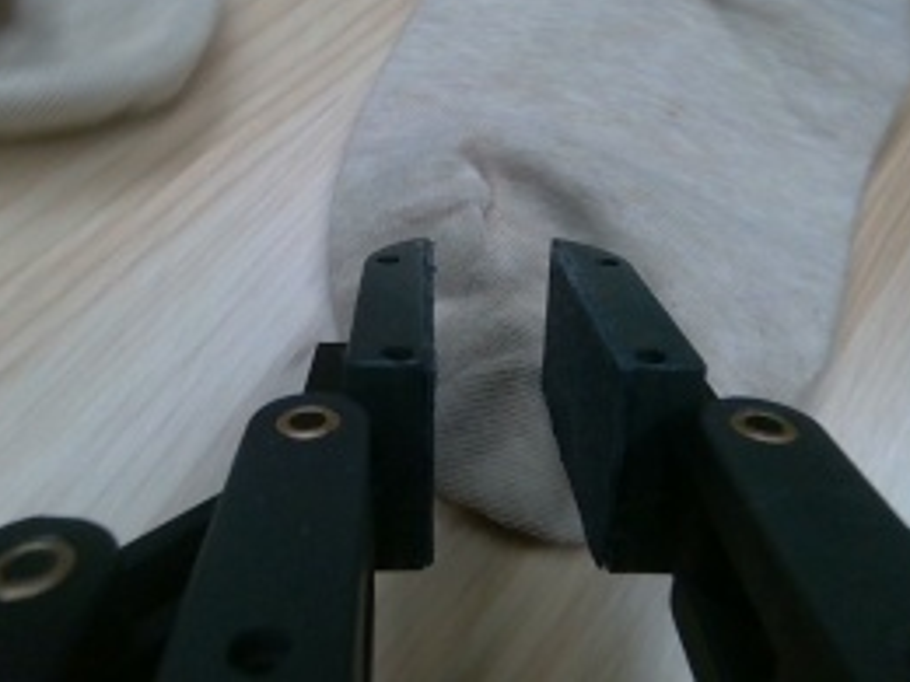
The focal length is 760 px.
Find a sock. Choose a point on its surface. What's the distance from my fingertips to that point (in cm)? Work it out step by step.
Where the fingertips would meet: pixel (485, 306), depth ≈ 11.2 cm
Sock: pixel (645, 78), depth ≈ 12.3 cm
Ahead = object depth - fingertip depth = 12.3 - 11.2 = 1.1 cm
Right of the fingertips ≈ 2.7 cm
Down from the fingertips ≈ -3.6 cm
Straight-line distance = sqrt(ahead^2 + right^2 + down^2) = sqrt(1.1^2 + 2.7^2 + (-3.6)^2) = 4.6 cm
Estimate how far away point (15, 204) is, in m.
0.125
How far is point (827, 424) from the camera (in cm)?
10.7
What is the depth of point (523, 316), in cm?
10.0
